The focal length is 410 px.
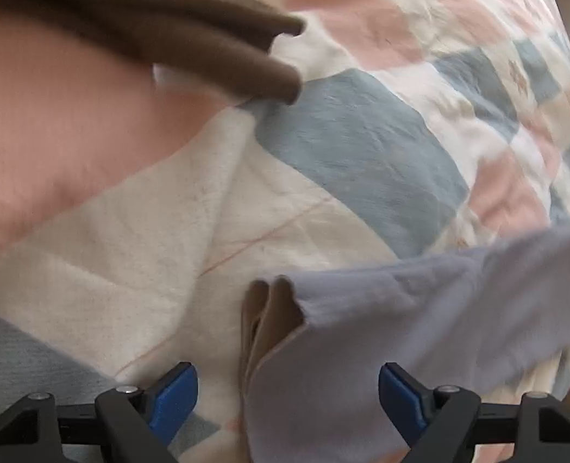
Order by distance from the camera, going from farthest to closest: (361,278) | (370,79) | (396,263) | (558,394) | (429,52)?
(558,394), (429,52), (370,79), (396,263), (361,278)

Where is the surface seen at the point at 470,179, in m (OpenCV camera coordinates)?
(0.161, -0.048, 0.326)

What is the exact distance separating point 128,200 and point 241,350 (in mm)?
71

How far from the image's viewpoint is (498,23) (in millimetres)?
478

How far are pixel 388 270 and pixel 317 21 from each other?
158 mm

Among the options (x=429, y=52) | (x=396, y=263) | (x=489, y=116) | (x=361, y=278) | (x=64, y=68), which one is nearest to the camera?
(x=64, y=68)

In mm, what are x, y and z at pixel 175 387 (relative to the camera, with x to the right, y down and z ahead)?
(-32, 45, 108)

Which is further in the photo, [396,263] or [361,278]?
[396,263]

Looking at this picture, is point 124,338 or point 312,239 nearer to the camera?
point 124,338

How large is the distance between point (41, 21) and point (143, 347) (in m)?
0.12

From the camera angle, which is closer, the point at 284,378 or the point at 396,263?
the point at 284,378

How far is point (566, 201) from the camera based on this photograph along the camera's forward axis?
59.3cm

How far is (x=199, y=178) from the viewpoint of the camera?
14.9 cm

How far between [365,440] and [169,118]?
0.18m

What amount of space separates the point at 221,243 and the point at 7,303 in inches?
3.14

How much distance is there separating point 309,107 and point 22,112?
5.45 inches

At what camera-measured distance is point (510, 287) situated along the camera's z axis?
13.33 inches

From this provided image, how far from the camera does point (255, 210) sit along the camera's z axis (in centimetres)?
16.3

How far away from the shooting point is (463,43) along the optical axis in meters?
0.40

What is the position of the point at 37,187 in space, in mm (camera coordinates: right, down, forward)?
(-71, -14, 100)

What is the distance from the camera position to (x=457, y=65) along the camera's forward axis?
0.38 metres

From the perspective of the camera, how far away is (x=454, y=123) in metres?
0.33

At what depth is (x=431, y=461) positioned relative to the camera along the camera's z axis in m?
0.06
